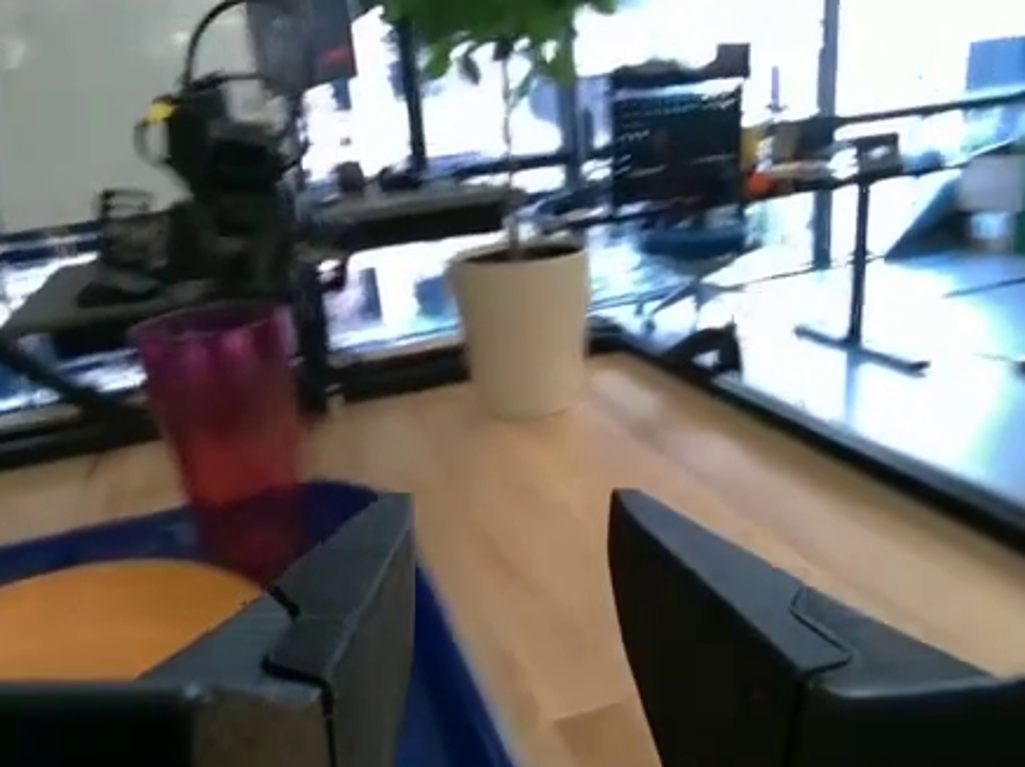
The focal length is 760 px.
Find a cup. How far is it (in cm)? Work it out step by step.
Location: (212, 350)
Opposite edges: (173, 461), (299, 424)
Apparent span = √((299 - 173)² + (461 - 424)²) = 131 px
Real span ≈ 7.6 cm
Distance = focal length × real span / apparent span = 760 × 7.6 / 131 = 44.1 cm
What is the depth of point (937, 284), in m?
3.967
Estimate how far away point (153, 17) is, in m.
2.911
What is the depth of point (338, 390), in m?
0.772
